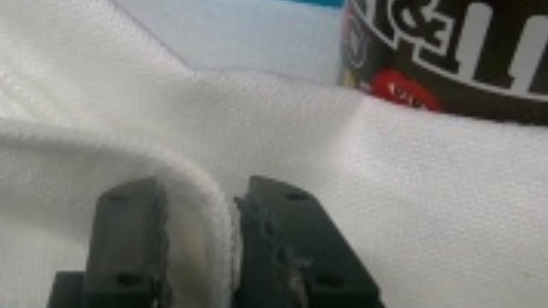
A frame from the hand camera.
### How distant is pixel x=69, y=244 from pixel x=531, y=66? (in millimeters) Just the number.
71

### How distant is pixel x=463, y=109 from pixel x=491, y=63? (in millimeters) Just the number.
11

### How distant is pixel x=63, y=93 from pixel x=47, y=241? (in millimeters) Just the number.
23

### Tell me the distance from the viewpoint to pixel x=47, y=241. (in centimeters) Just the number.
9.8

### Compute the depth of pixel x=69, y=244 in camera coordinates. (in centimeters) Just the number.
9.9

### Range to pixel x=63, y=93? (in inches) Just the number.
3.8

